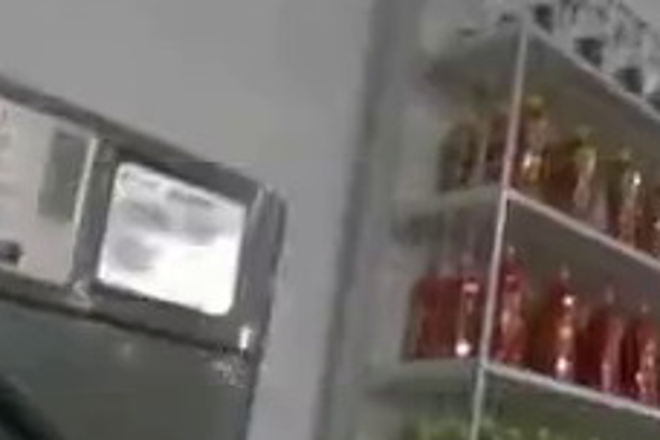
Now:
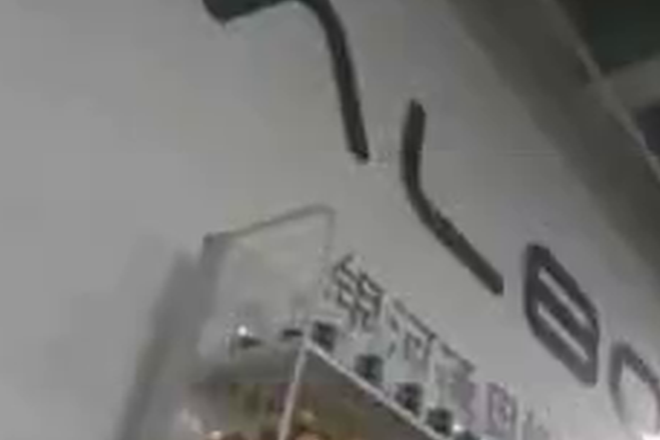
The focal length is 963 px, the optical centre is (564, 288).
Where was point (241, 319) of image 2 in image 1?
[458, 10]
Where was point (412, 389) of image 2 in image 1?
[632, 72]
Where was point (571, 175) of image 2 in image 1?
out of view
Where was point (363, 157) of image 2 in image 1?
out of view
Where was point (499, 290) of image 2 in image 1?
out of view
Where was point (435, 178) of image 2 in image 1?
out of view
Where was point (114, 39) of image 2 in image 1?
out of view
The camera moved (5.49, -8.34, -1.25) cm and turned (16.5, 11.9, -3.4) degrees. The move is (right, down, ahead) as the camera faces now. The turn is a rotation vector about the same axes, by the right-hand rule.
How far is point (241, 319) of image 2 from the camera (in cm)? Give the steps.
Same point in image 1: (458, 10)
Lens distortion: small
With the camera's turn undone = (458, 10) rotated by (-16.5, -11.9, 3.4) degrees = (264, 278)
Shift in y = 278 - 319 = -41 px
Pixels from centre = 278 - 288 = -10 px
Depth = (focal length * move down - pixels from centre * move ahead) / shift = (963 * (-8.34) - (-10) * (-1.25)) / (-41) = (-8031.42 - 12.5) / (-41) = -8043.92 / (-41) = 196.2 cm
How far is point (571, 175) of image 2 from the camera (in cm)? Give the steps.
Same point in image 1: out of view, so can't triangulate
Estimated depth: about 404.1 cm
